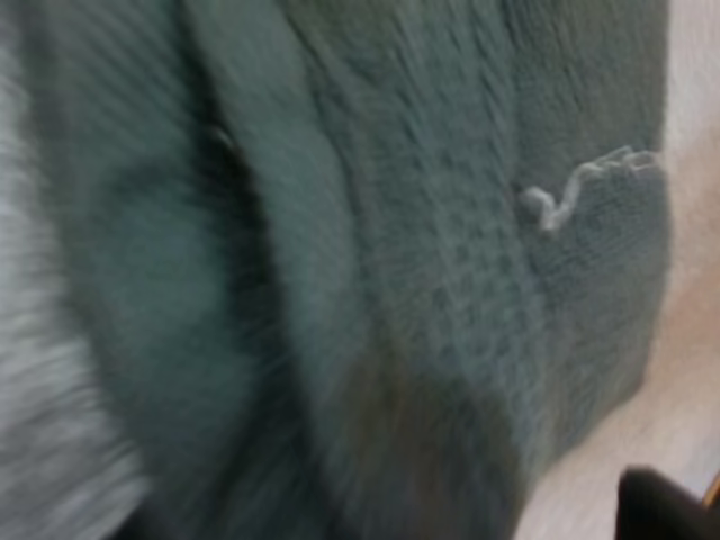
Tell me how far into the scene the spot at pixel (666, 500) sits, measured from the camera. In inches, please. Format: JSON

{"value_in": 2.6}

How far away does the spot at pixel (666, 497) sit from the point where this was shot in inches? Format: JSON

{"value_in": 2.6}

